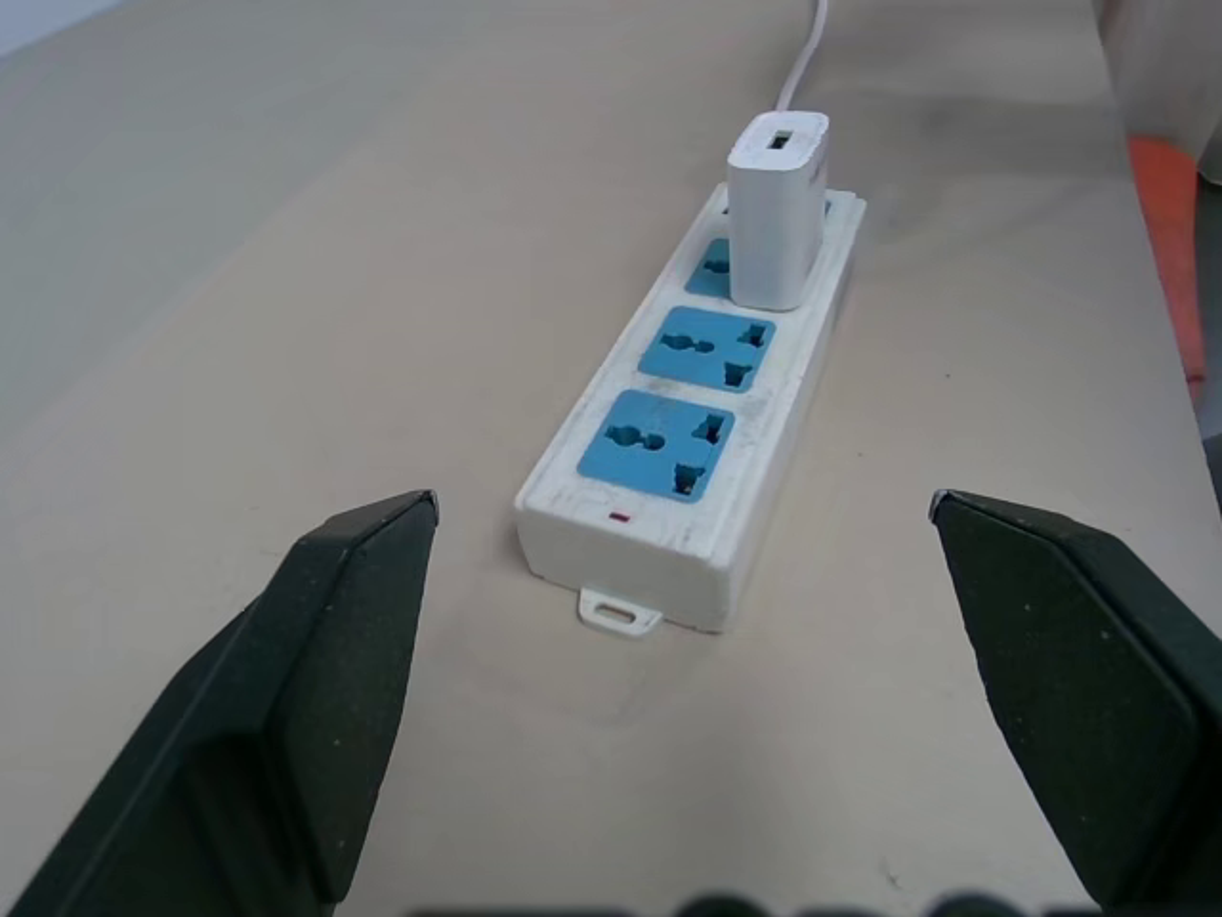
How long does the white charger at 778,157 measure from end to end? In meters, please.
0.057 metres
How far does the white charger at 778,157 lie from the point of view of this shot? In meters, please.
0.203 metres
